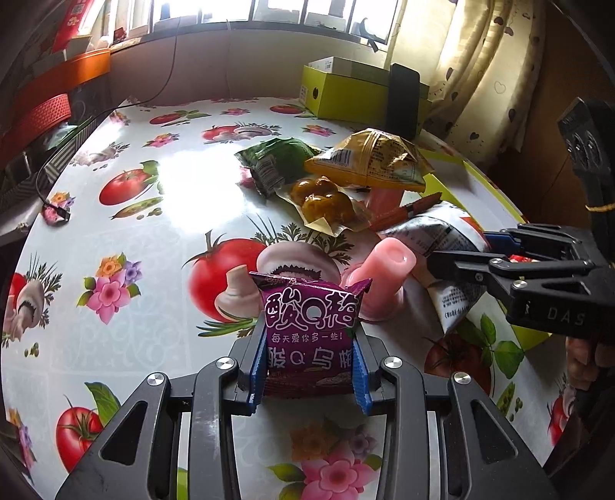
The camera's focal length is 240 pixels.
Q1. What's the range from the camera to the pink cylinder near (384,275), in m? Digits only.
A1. 0.12

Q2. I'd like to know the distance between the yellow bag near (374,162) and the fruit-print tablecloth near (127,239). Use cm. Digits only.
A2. 21

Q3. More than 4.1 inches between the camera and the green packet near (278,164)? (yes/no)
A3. yes

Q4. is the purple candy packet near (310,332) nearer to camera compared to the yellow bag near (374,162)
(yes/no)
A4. yes

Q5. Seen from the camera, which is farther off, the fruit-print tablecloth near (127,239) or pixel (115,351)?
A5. fruit-print tablecloth near (127,239)

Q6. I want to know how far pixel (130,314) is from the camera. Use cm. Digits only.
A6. 12

